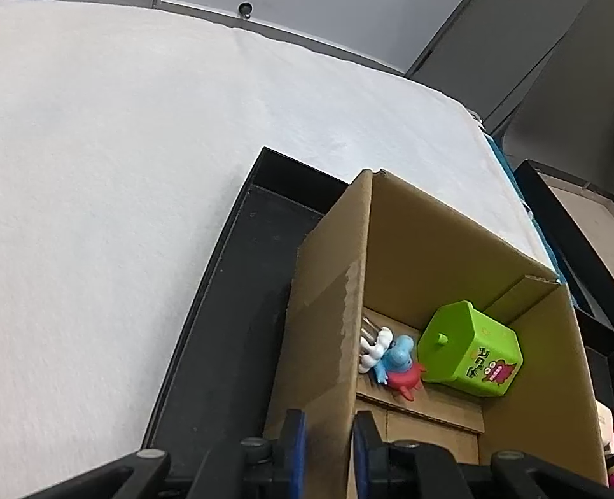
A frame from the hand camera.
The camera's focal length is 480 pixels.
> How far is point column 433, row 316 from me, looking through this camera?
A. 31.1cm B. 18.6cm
A. 31.1cm
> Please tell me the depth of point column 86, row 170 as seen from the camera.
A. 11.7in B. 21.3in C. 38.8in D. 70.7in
A. 11.7in
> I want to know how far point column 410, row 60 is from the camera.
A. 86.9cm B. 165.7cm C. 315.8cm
B. 165.7cm
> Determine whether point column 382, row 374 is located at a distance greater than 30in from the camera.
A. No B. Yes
A. No
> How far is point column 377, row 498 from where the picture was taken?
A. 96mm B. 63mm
A. 96mm
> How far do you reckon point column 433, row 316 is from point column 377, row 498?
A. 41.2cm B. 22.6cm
B. 22.6cm
